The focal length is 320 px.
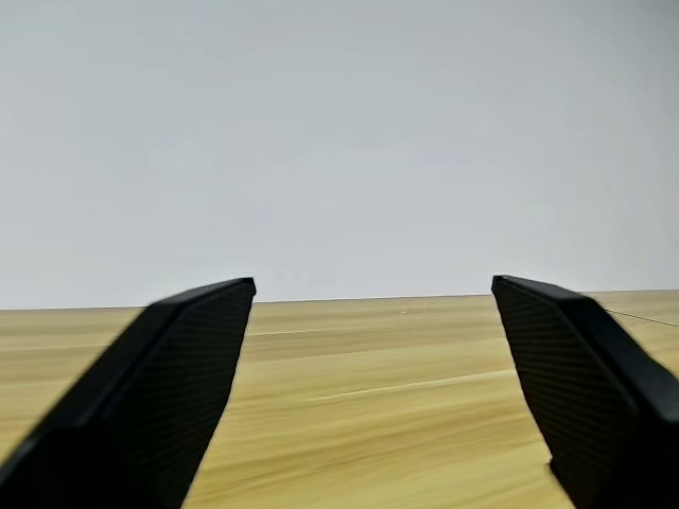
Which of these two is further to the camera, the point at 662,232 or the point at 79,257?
the point at 662,232

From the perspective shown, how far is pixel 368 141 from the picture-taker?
628 millimetres

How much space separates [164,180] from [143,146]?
60 mm

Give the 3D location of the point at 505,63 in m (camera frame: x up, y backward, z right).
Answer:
(0.447, -0.685, 0.337)

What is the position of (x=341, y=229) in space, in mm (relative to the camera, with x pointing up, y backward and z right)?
(87, -646, -13)

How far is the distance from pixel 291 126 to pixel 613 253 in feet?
2.90

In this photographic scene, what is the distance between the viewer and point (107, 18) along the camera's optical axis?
1.649 ft

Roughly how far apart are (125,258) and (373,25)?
2.037ft

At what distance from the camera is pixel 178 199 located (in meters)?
0.56

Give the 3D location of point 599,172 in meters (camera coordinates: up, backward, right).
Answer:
(0.250, -0.797, 0.627)

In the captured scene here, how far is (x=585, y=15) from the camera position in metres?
0.72

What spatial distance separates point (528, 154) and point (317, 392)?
2.330 ft

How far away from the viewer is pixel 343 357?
0.46 metres

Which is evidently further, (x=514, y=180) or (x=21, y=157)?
(x=514, y=180)

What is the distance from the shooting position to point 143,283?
57.2 centimetres

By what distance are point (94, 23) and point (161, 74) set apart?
4.75 inches

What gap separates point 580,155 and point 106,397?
986 millimetres

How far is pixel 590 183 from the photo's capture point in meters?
0.80

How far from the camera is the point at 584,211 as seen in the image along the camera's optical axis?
0.81 metres

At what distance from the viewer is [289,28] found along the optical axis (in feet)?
1.84

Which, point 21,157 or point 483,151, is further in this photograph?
point 483,151
